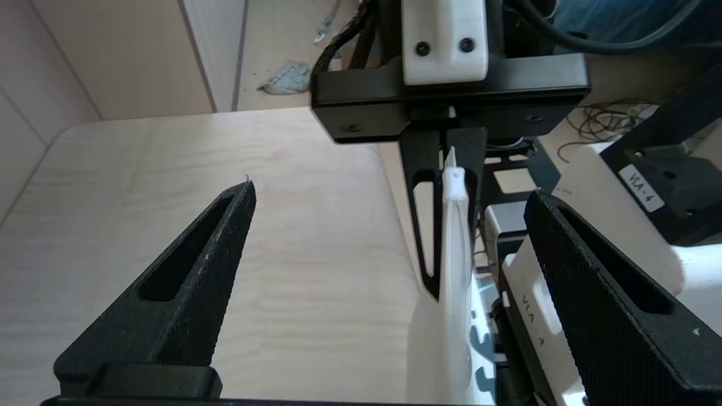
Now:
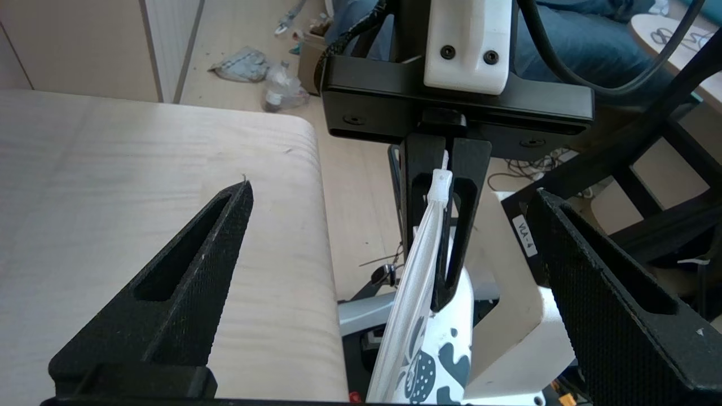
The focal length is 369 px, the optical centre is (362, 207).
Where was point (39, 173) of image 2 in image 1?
[114, 195]
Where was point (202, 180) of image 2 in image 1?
[263, 180]
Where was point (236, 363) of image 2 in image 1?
[322, 366]
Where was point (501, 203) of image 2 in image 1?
[599, 155]
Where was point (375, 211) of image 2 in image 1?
hidden
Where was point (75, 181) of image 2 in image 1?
[146, 198]
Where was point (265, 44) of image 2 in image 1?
[306, 54]
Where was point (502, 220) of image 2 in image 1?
[604, 173]
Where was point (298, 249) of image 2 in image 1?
[371, 239]
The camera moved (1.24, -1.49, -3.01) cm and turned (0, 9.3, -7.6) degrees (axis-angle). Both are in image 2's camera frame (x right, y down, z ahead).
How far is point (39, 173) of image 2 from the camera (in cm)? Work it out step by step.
Match in image 1: (114, 195)
Lens distortion: small
Without the rotation = (114, 195) rotated by (0, -9.3, 7.6) degrees = (20, 152)
Shift in y = 152 - 173 = -21 px
Pixels from centre = 152 - 207 = -55 px
Depth = (focal length * move down - pixels from centre * move ahead) / shift = (369 * (-1.49) - (-55) * (-3.01)) / (-21) = (-549.81 - 165.55) / (-21) = -715.36 / (-21) = 34.1 cm
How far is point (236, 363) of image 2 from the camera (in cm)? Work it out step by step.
Match in image 1: (322, 366)
Lens distortion: small
Without the rotation = (322, 366) rotated by (0, -9.3, 7.6) degrees = (238, 361)
Shift in x = 238 - 236 = 2 px, too small to triangulate
Depth by eye ≈ 27.1 cm
